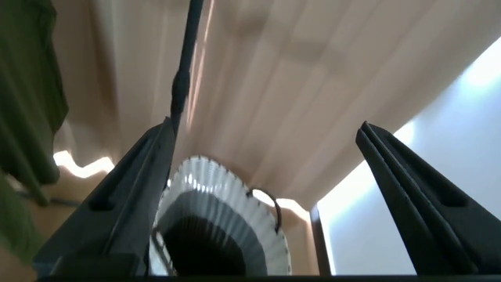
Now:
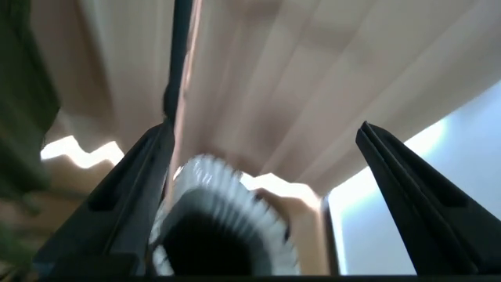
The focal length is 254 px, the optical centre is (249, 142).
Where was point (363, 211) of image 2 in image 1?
[350, 217]
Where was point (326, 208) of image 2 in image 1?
[317, 218]
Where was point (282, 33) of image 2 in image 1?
[267, 46]
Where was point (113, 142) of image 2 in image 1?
[107, 158]
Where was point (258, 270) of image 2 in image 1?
[251, 273]
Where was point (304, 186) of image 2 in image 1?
[290, 200]
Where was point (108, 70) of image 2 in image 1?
[115, 80]
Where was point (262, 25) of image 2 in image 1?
[250, 40]
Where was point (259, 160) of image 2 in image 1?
[248, 171]
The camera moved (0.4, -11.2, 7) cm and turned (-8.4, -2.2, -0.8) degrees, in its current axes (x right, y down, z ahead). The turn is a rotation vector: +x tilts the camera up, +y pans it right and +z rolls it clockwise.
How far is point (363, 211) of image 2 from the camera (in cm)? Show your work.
Match in image 1: (350, 217)
Lens distortion: small
With the camera's turn undone = (350, 217) rotated by (8.4, 2.2, 0.8) degrees = (357, 180)
Parallax in y = 180 - 211 = -31 px
Pixels from centre = 180 - 142 = 38 px
Depth = (focal length · move down - pixels from centre · move ahead) / parallax = (254 · (-11.2) - 38 · 7) / (-31) = (-2844.8 - 266) / (-31) = -3110.8 / (-31) = 100.3 cm
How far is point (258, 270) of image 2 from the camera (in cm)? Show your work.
Match in image 1: (251, 273)
Lens distortion: small
With the camera's turn undone = (251, 273) rotated by (8.4, 2.2, 0.8) degrees = (259, 229)
Parallax in y = 229 - 270 = -41 px
Pixels from centre = 229 - 142 = 87 px
Depth = (focal length · move down - pixels from centre · move ahead) / parallax = (254 · (-11.2) - 87 · 7) / (-41) = (-2844.8 - 609) / (-41) = -3453.8 / (-41) = 84.2 cm
